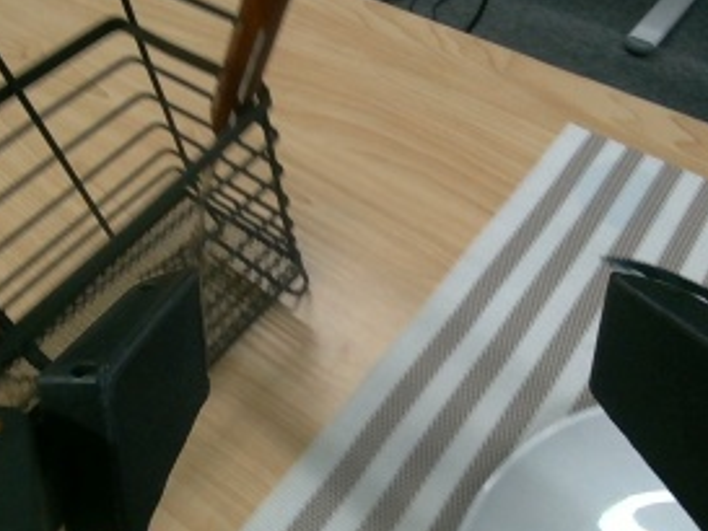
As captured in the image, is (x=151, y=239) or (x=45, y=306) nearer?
(x=45, y=306)

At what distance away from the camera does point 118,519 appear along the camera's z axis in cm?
6.8

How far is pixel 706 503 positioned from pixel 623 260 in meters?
0.24

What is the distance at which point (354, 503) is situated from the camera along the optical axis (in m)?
0.23

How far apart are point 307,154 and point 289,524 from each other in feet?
0.70

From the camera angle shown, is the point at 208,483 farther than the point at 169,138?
No

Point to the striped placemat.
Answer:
(519, 345)

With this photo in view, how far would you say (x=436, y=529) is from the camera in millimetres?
223

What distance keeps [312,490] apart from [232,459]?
38 mm

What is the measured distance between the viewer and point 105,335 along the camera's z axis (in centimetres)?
7.4

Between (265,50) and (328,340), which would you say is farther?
(328,340)

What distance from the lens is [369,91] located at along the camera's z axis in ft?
1.25

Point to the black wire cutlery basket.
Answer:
[185, 213]

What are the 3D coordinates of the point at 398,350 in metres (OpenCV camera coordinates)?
(0.021, 0.041, 0.269)

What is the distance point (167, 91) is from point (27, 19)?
0.16 meters

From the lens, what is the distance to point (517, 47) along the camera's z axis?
1.38 m

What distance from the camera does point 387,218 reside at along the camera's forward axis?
1.036 feet

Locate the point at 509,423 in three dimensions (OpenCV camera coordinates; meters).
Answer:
(0.068, 0.069, 0.247)

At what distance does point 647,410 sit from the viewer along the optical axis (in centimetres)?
8.7
